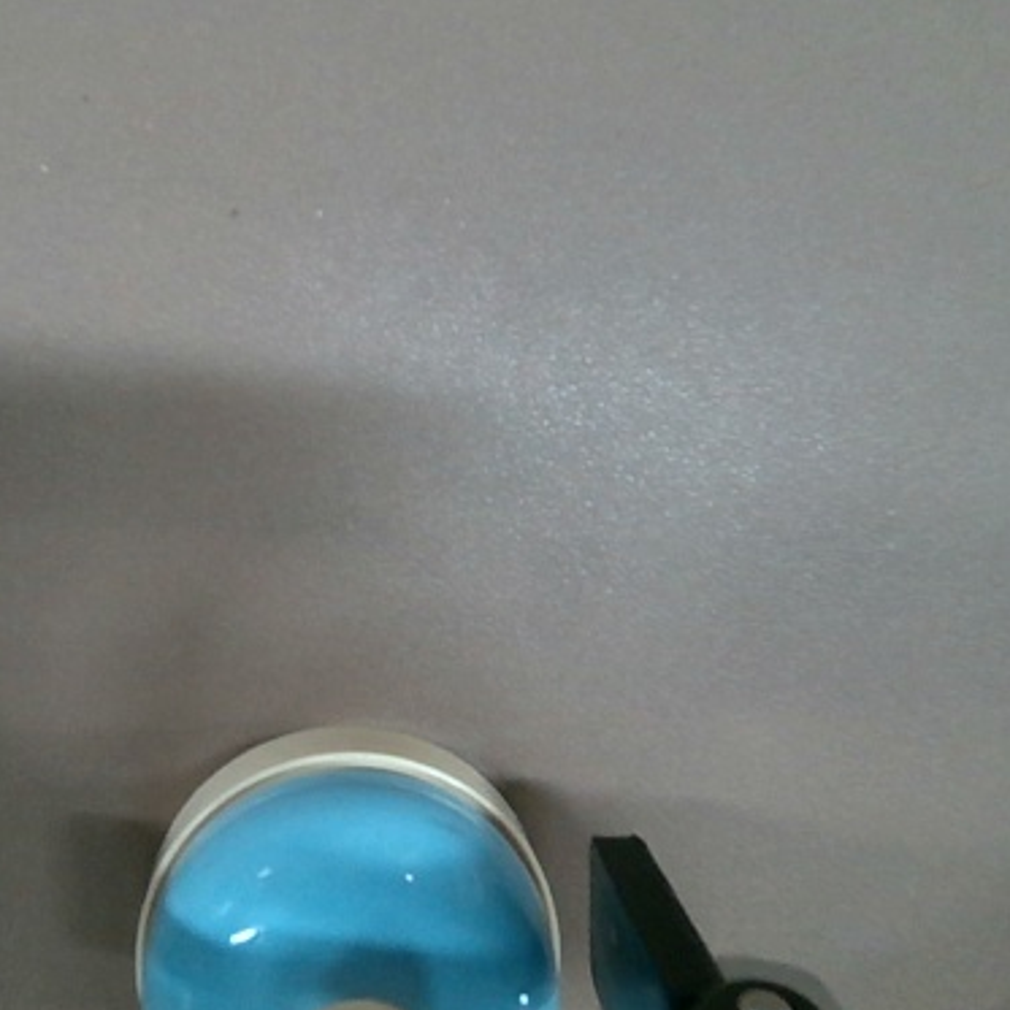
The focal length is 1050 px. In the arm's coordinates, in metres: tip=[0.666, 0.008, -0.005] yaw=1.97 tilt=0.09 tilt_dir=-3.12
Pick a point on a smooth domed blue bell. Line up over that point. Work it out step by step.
Smooth domed blue bell: at (350, 957)
Where the gripper would land: (281, 859)
Offset right in the picture ≈ 0.009 m
Offset up in the picture ≈ 0.001 m
Picture right, in the arm's axes = (cos(yaw), sin(yaw)) = (cos(1.97), sin(1.97)) = (-0.389, 0.921)
Picture up, in the arm's axes = (-sin(yaw), cos(yaw)) = (-0.921, -0.389)
Move = offset right * picture right + offset up * picture up = 0.009 * (-0.389, 0.921) + 0.001 * (-0.921, -0.389) = (-0.004, 0.008) m
Goal = tip + move = (0.666, 0.008) + (-0.004, 0.008) = (0.662, 0.016) m
Distance to move = sqrt((-0.004)^2 + 0.008^2) = 0.009 m
Lined up to begin with (within 0.02 m)? 0.009 < 0.02, so yes
